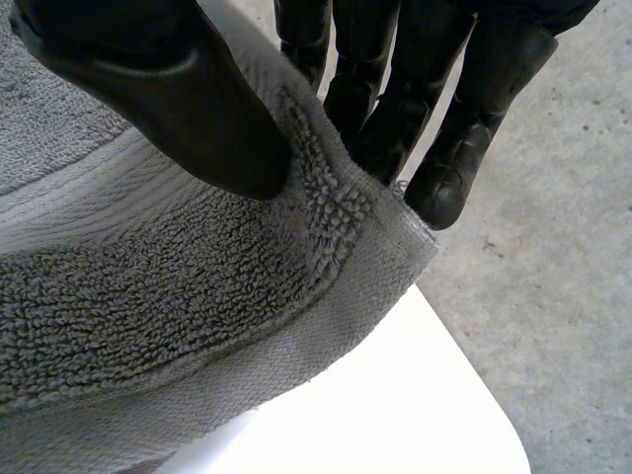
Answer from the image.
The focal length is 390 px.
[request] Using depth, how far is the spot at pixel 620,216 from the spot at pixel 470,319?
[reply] 201 millimetres.
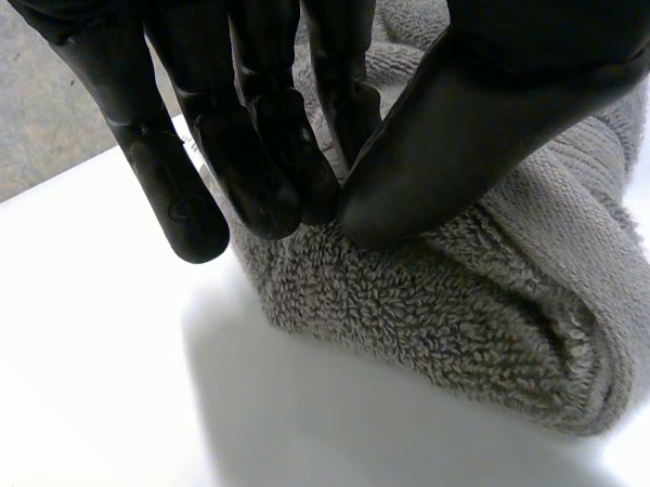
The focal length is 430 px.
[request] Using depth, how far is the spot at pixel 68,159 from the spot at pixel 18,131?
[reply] 68 millimetres.
